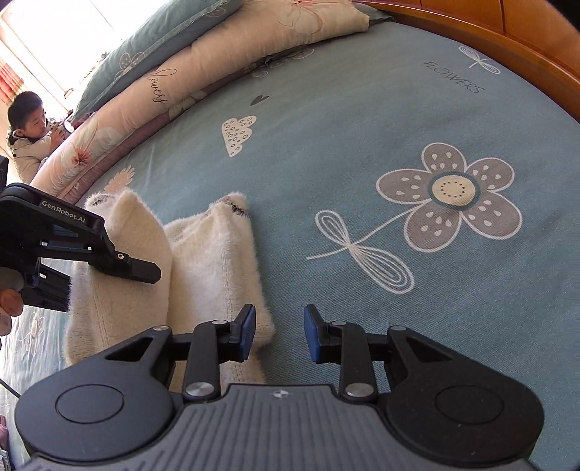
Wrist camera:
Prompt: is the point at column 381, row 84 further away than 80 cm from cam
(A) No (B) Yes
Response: (A)

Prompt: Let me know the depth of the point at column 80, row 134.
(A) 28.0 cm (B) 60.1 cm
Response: (B)

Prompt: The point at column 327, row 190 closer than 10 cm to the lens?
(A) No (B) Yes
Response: (A)

